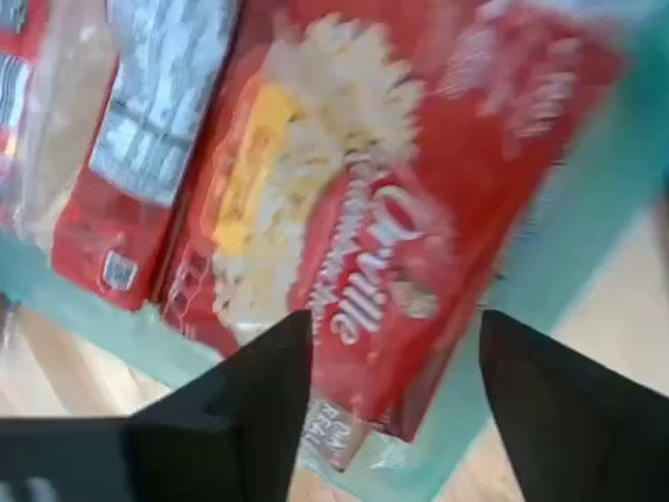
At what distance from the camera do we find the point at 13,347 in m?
0.266

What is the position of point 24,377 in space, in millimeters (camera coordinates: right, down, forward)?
(-180, 73, 270)

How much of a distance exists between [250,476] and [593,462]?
0.048m

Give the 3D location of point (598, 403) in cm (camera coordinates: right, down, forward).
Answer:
(3.7, 2.1, 6.2)

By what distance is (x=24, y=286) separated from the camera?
251mm

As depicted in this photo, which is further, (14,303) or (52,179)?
(14,303)

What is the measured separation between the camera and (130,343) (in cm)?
24.3

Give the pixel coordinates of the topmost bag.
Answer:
(364,209)

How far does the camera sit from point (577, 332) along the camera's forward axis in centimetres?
18.5

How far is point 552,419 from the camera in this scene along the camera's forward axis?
0.233 feet

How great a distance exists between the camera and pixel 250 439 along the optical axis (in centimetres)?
6.1

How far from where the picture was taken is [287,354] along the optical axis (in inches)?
3.18

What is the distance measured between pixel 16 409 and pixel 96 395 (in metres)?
0.064

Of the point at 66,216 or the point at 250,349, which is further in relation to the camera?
the point at 66,216

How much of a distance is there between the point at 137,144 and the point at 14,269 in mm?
141

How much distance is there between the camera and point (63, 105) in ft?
0.555

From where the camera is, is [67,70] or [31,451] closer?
[31,451]

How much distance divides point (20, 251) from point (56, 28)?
5.22 inches
